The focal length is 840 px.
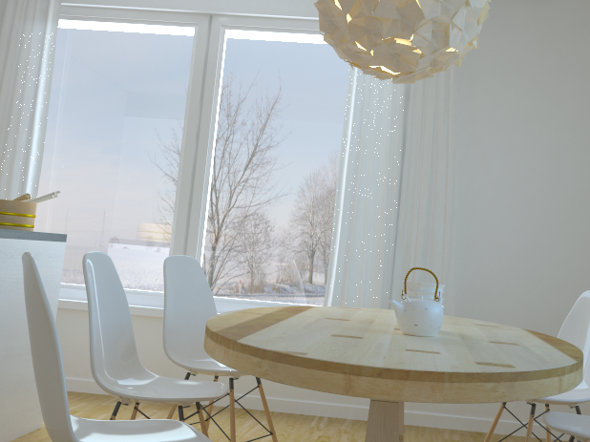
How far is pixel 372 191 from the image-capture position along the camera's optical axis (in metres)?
5.16

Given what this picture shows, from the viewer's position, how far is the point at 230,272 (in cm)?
545

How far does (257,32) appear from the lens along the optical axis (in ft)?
18.1

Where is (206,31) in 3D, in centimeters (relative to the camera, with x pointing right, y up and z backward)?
(-58, 124, -552)

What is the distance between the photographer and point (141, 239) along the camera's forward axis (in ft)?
18.2

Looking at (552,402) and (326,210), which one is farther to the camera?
(326,210)

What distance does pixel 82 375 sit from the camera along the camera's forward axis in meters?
5.46

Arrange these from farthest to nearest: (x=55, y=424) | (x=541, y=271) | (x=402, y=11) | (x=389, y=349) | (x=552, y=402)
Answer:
(x=541, y=271) > (x=552, y=402) > (x=402, y=11) > (x=389, y=349) > (x=55, y=424)

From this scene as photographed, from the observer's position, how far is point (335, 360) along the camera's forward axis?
1.89 metres

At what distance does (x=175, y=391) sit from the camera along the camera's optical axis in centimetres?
301

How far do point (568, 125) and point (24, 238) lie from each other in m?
3.20

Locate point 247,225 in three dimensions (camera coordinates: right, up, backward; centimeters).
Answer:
(-30, -3, -545)

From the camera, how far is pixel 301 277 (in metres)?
5.39

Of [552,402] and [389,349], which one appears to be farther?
[552,402]

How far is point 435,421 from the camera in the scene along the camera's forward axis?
16.8ft

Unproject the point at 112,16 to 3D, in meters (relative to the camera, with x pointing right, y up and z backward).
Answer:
(-1.22, 1.36, -5.62)

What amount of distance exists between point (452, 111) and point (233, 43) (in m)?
1.52

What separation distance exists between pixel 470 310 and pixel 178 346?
2.15m

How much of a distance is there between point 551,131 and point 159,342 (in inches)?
108

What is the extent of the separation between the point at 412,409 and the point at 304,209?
1.38 m

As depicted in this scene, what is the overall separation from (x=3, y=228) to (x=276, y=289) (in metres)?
1.86

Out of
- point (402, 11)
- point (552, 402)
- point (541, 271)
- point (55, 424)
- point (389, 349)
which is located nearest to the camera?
point (55, 424)

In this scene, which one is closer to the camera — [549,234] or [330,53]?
[549,234]
